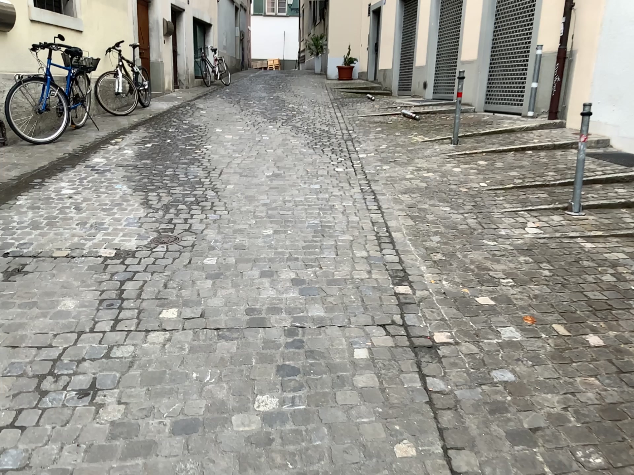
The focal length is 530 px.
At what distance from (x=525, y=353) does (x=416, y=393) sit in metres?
0.61

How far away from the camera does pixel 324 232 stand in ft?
12.0

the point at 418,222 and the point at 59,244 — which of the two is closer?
the point at 59,244

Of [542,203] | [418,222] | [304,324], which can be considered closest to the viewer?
[304,324]

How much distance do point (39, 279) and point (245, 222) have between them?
1.40m

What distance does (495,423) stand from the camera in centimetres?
192

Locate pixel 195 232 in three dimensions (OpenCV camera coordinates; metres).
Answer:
(-0.79, -0.04, 3.60)

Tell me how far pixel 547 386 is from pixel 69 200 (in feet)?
11.8

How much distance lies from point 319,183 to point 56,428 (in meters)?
3.34

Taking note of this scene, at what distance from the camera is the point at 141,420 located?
74.7 inches

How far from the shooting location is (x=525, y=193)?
475 cm

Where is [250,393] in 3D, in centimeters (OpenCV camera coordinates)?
(-24, 61, 206)

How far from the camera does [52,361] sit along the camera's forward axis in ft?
7.27

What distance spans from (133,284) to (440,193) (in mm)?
2845

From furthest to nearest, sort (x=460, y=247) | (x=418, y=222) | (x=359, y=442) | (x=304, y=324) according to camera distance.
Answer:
(x=418, y=222), (x=460, y=247), (x=304, y=324), (x=359, y=442)

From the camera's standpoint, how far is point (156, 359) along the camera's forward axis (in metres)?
2.25

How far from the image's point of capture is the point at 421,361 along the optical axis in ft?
7.48

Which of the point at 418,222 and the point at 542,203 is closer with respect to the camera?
the point at 418,222

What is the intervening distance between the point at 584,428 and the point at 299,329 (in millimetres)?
1227

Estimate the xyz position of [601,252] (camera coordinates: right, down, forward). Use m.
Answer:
(1.92, 0.10, 3.48)

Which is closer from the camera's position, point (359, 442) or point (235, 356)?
point (359, 442)

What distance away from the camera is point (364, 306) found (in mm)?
2711

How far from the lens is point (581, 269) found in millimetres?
3219
